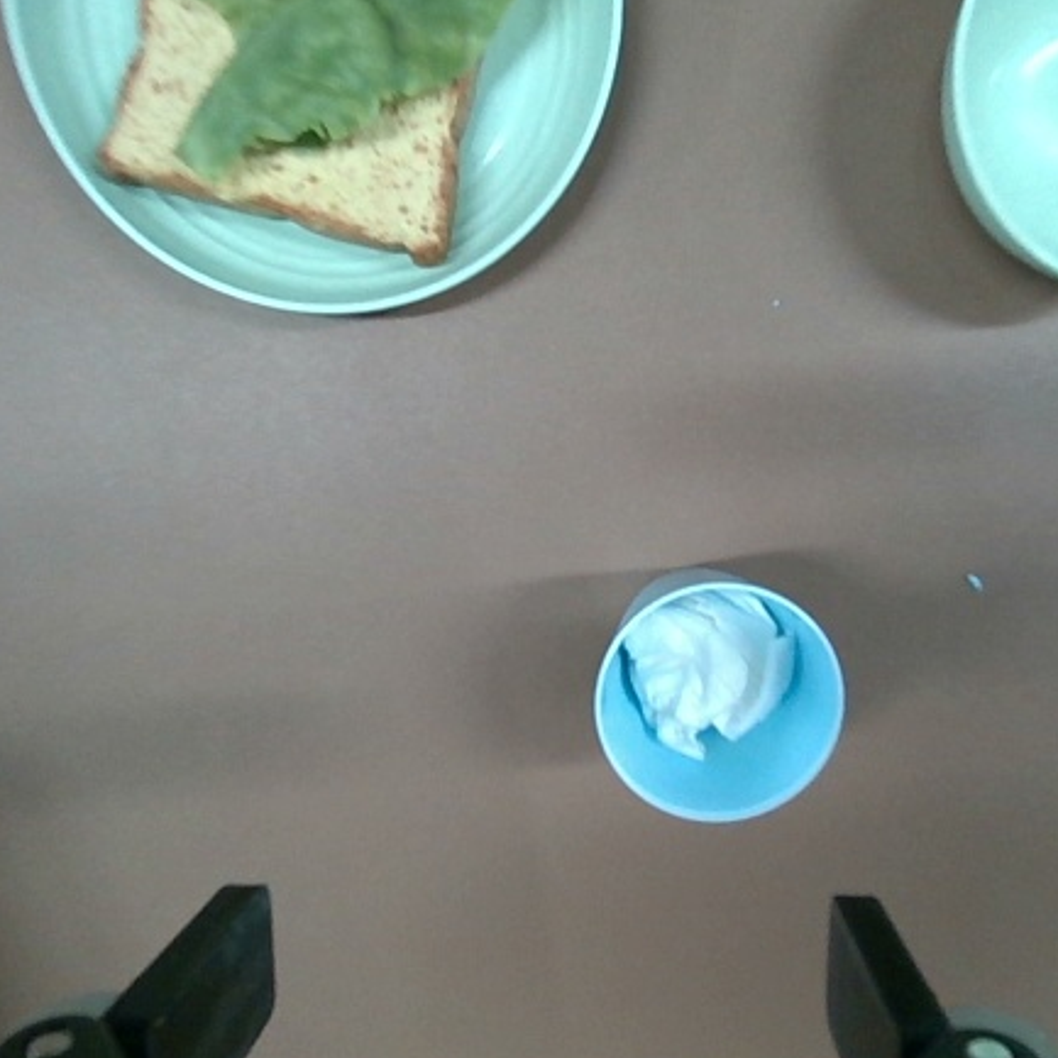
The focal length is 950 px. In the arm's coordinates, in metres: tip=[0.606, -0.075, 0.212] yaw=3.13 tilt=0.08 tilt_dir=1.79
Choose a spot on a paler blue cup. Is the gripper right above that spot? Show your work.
Paler blue cup: pixel (753, 773)
Spot straight below the gripper: (575, 654)
Offset right in the image ≈ 0.060 m
Offset up in the image ≈ -0.026 m
Image right, in the arm's axes = (cos(yaw), sin(yaw)) = (cos(3.13), sin(3.13)) = (-1.000, 0.012)
Image up, in the arm's axes = (-sin(yaw), cos(yaw)) = (-0.012, -1.000)
Move = offset right · image right + offset up · image up = 0.060 · (-1.000, 0.012) + (-0.026) · (-0.012, -1.000) = (-0.060, 0.027) m
Target = tip + move = (0.606, -0.075) + (-0.060, 0.027) = (0.546, -0.048) m
Length of the move = √((-0.060)² + 0.027²) = 0.066 m
Lined up (within 0.02 m)? 0.066 ≥ 0.02, so no
